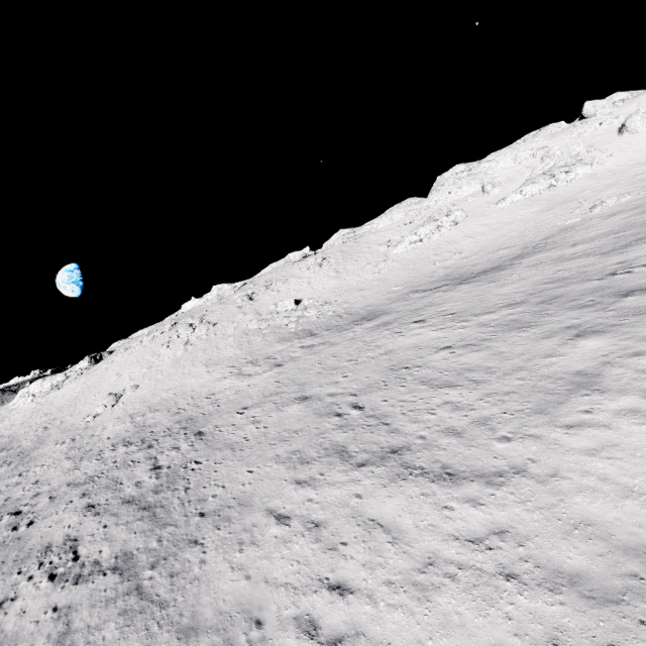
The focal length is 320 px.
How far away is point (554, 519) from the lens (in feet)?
25.8

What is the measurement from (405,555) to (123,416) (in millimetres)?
29296

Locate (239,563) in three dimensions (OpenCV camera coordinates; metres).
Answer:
(-2.51, 7.26, 9.74)

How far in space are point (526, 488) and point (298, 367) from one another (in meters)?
16.6

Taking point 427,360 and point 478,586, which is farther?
point 427,360

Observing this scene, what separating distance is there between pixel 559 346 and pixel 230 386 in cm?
2159

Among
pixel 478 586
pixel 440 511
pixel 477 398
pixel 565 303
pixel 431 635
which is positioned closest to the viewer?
pixel 431 635

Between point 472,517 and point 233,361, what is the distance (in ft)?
87.7

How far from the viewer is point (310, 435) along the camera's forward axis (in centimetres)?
1470

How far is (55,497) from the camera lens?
18.2 metres

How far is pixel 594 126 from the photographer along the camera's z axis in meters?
49.5

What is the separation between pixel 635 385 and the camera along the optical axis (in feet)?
33.9

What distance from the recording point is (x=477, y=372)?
1444 cm

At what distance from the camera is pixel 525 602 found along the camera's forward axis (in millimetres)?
6590

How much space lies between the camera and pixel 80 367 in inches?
1893

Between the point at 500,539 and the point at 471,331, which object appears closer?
the point at 500,539

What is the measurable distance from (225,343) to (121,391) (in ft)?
39.7

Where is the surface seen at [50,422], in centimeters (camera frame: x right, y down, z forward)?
(-2913, 1065, 3459)

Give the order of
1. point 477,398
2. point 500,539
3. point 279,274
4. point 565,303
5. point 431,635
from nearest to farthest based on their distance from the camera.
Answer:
point 431,635
point 500,539
point 477,398
point 565,303
point 279,274

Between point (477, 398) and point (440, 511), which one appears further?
point (477, 398)

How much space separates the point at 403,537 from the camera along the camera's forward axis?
877cm

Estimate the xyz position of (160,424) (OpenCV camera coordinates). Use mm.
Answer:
(-11795, 7385, 23516)

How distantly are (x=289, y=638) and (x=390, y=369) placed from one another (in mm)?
12220
